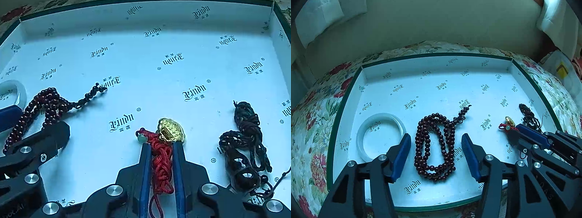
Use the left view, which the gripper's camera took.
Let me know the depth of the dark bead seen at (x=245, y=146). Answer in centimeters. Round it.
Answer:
Around 12 centimeters.
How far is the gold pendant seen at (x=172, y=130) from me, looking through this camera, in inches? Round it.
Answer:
5 inches or so.
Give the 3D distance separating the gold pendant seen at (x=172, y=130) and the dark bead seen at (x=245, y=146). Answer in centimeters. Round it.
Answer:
Approximately 5 centimeters.
